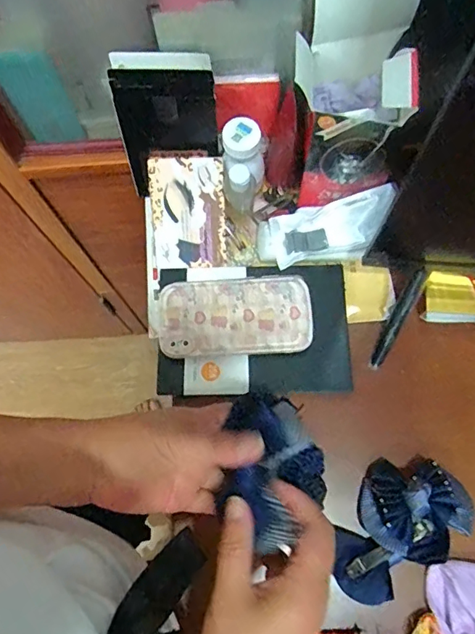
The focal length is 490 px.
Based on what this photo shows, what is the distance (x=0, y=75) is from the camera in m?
0.502

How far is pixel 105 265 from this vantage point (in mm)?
934

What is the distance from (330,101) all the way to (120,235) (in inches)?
17.86

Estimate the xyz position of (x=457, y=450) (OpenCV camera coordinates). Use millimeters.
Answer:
(238, 144, 534)

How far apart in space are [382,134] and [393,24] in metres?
0.094

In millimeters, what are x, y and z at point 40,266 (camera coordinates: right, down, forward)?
(-361, -92, 904)

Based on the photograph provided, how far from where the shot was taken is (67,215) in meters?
0.724

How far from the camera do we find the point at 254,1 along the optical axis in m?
0.445

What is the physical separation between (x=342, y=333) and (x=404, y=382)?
87 mm

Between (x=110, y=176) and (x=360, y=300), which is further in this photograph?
(x=110, y=176)

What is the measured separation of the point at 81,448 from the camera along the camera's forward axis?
0.330 m

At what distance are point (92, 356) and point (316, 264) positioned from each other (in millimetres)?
941

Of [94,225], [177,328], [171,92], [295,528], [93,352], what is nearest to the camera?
[295,528]

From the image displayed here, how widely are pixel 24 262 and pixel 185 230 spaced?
45.7cm

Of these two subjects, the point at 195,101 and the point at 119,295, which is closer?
the point at 195,101

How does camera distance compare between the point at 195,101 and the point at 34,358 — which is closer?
the point at 195,101

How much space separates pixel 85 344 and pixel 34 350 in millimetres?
145

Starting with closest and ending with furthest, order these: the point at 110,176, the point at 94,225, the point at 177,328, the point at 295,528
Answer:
the point at 295,528
the point at 177,328
the point at 110,176
the point at 94,225

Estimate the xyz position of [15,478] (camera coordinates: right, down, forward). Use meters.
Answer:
(-0.142, 0.103, 0.316)

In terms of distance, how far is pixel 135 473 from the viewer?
334 mm

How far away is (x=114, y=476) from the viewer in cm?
33.1

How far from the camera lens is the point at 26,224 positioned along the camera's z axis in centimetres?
74.1

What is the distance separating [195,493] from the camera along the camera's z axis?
1.259 ft
